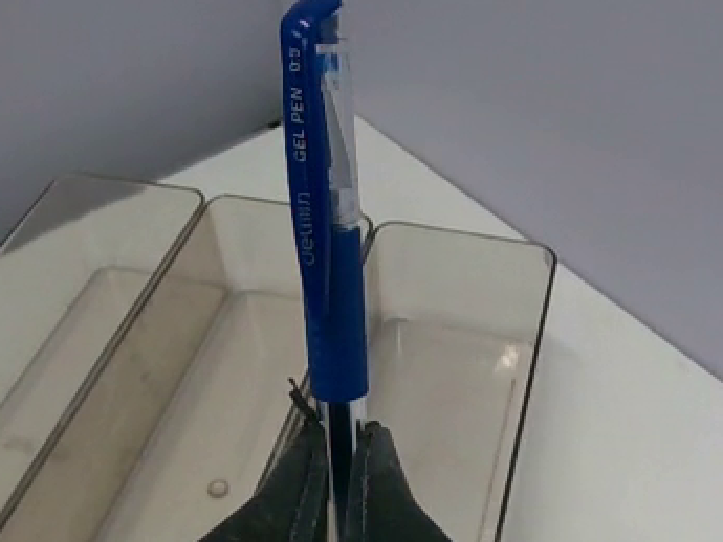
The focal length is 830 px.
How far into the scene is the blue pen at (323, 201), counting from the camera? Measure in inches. Looks like 5.0 in.
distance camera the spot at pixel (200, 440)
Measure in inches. I'd say 13.8 in.
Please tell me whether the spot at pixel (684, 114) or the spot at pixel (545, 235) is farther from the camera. That would be the spot at pixel (545, 235).
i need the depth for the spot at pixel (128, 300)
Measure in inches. It's 16.4 in away.
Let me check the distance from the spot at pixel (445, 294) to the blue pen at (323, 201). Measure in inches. I get 10.0 in.
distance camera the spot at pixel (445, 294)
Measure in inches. 14.8 in from the camera.
